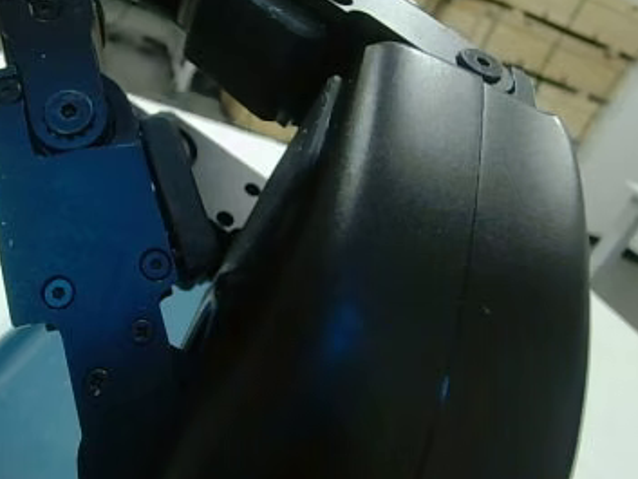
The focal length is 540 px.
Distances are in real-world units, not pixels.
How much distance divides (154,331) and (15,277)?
0.066 ft

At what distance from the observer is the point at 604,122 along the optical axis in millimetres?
3786

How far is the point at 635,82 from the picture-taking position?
3.619 metres

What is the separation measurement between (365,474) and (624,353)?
551 mm

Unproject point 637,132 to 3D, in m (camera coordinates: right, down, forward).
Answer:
(1.907, -0.672, 3.731)

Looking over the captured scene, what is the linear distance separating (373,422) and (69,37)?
0.203 feet

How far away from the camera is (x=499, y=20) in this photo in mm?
3330

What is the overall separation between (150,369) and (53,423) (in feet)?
0.534

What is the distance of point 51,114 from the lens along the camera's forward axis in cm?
6.7

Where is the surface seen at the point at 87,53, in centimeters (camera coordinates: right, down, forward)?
(-3.2, -2.6, 7.0)

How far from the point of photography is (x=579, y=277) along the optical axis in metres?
0.072

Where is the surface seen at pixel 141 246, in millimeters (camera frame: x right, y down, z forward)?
(-24, 1, 72)

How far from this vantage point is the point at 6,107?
67mm

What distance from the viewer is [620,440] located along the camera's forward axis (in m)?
0.412

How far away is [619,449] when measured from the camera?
1.318 feet

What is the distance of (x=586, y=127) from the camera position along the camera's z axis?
373.7 cm

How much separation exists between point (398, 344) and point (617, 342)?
56.2 cm
